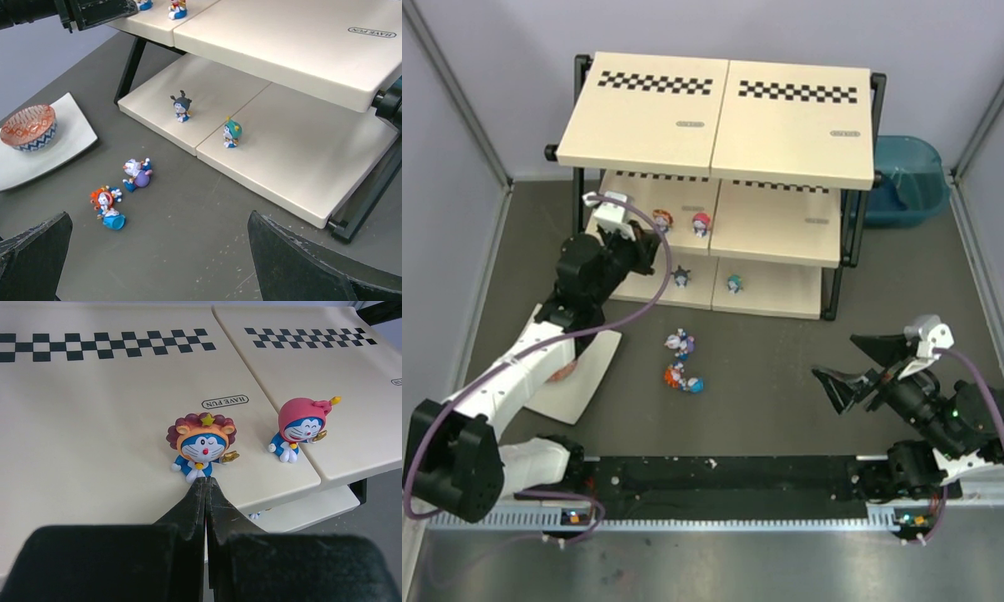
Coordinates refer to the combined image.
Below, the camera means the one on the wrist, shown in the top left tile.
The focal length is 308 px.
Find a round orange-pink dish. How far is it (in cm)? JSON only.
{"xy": [29, 127], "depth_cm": 64.9}
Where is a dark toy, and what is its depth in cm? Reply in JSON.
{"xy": [183, 107], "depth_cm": 54.2}
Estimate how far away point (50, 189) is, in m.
0.57
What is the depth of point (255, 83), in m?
0.59
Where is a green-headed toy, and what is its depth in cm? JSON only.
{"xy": [232, 132], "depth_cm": 47.6}
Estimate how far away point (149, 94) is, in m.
0.65
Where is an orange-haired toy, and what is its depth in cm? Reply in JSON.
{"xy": [105, 206], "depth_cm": 49.6}
